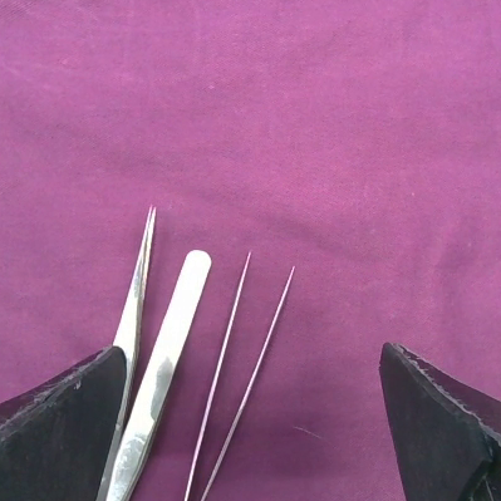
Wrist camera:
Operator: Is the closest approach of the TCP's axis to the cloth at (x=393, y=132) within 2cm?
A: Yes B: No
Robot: B: No
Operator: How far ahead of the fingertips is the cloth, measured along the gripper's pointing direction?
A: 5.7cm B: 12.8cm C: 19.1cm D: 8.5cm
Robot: D: 8.5cm
